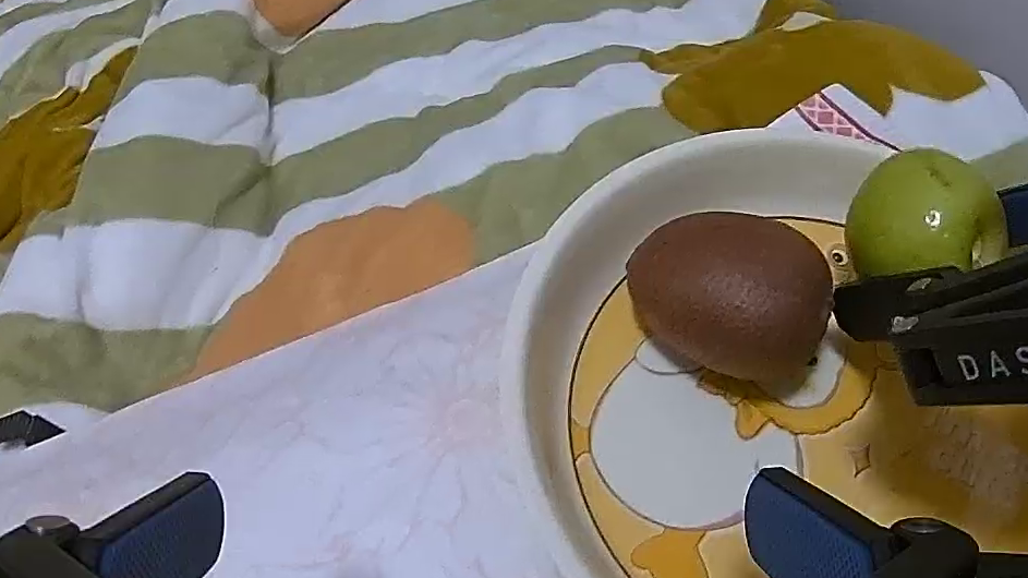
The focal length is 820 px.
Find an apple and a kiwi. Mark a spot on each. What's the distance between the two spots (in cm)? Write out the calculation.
Apple: pixel (922, 212), depth: about 20.6 cm
Kiwi: pixel (725, 291), depth: about 22.3 cm
Offset in the image plane: about 6.0 cm
Depth offset = 22.3 - 20.6 = 1.7 cm
Straight-line distance = sqrt(offset in the image plane^2 + depth offset^2) = sqrt(6.0^2 + 1.7^2) = 6.2 cm
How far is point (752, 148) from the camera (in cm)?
27.0
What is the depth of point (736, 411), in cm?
23.9
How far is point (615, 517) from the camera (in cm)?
22.1
